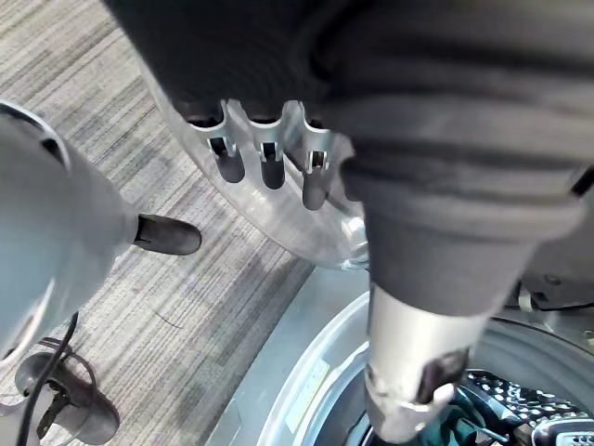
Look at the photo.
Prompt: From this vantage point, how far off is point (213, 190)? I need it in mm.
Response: 592

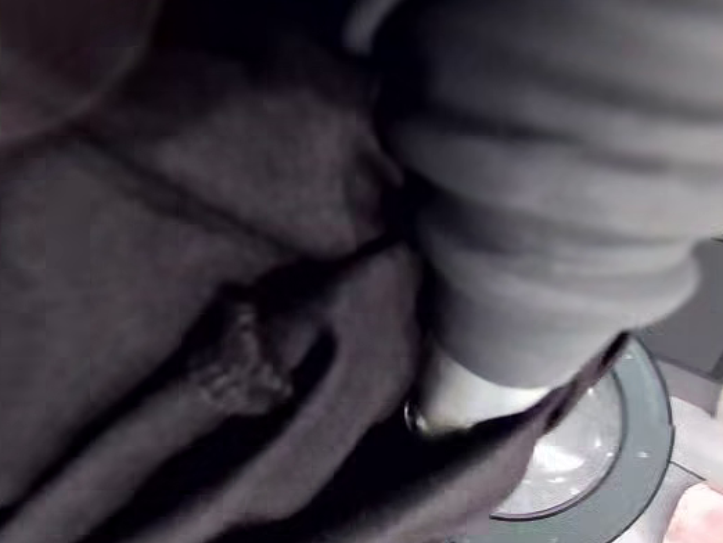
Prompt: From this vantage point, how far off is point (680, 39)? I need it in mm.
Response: 40

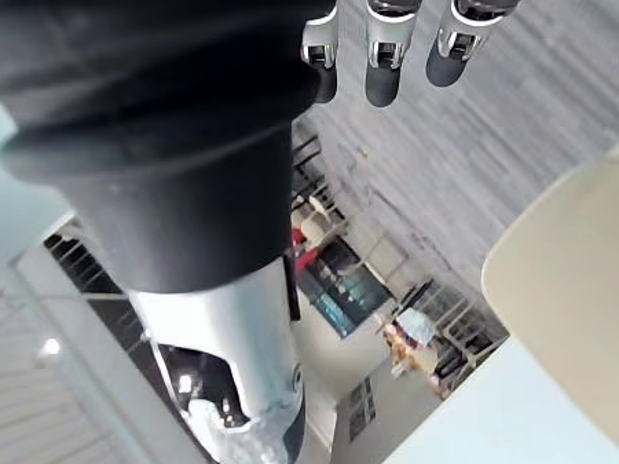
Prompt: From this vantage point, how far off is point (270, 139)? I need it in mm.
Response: 66

